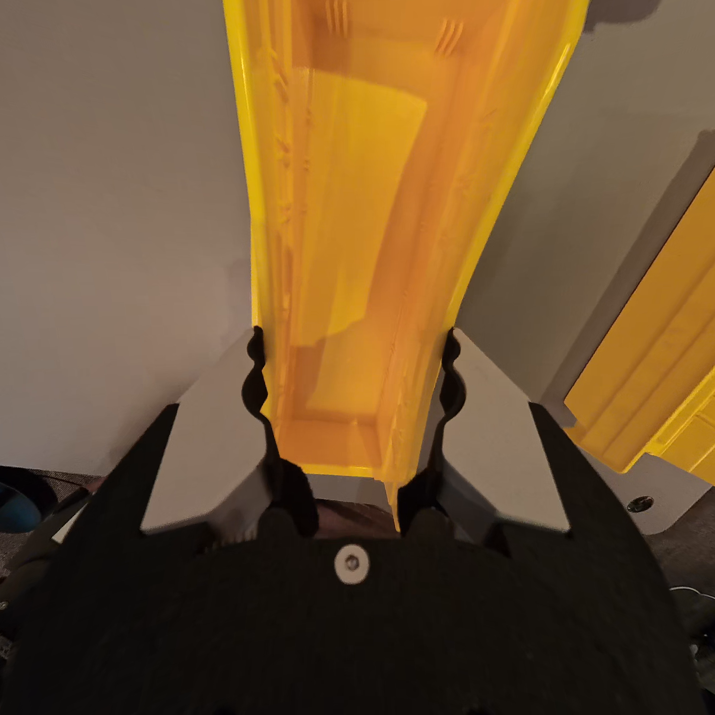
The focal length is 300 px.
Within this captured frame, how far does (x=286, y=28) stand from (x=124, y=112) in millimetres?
168

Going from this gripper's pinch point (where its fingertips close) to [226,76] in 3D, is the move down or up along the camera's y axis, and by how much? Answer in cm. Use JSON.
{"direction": "up", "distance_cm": 18.1}

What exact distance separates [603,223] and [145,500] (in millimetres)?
351

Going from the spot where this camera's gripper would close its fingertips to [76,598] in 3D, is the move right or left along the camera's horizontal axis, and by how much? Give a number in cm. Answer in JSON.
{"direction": "left", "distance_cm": 4.5}

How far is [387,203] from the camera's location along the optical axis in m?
0.211

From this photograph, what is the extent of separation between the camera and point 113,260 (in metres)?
0.266

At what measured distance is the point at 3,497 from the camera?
1215mm

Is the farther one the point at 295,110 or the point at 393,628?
the point at 295,110

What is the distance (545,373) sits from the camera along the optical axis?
326mm

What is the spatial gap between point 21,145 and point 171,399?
23.8 cm

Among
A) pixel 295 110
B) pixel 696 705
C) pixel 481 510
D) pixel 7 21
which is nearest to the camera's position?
pixel 696 705

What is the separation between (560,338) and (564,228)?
0.107m

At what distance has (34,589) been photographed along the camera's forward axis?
242 millimetres

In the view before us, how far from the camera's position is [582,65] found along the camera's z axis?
8.20 inches

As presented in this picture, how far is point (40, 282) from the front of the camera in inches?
10.76

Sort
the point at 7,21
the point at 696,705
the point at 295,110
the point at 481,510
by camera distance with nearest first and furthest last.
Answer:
the point at 696,705, the point at 481,510, the point at 295,110, the point at 7,21

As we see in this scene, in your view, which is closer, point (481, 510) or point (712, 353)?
point (481, 510)

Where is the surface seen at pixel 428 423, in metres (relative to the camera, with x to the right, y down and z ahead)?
(0.084, 0.078, 0.354)

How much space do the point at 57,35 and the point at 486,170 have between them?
295mm

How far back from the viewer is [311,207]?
208 mm

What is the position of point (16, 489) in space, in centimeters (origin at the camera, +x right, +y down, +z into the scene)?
(-136.3, 52.9, 119.9)

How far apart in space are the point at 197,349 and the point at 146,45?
0.228m

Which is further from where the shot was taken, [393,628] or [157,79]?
[157,79]

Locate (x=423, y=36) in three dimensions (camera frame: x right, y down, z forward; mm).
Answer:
(35, -172, 161)

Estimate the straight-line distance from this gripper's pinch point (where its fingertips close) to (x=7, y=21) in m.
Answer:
0.307

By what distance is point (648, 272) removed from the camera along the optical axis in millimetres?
272

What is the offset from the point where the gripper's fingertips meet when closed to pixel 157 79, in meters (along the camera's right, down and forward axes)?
(-0.138, -0.179, 0.057)
